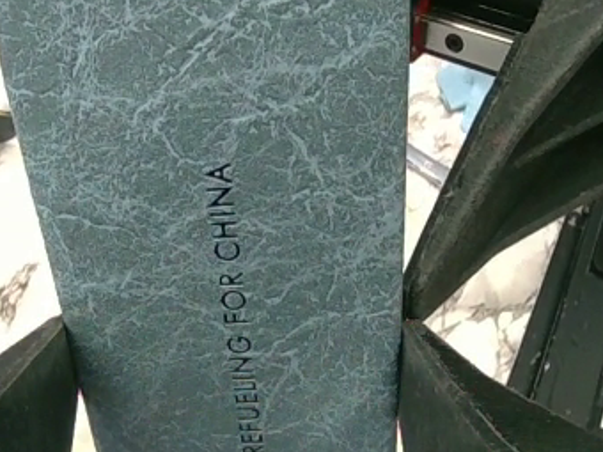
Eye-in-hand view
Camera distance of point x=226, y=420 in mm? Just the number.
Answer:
140
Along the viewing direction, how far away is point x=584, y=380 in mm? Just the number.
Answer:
521
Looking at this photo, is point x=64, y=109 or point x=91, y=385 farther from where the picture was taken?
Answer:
point x=91, y=385
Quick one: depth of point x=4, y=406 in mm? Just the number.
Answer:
97
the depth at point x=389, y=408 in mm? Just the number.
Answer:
138
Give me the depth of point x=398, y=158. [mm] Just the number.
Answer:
115
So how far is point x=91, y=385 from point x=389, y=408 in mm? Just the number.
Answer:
60
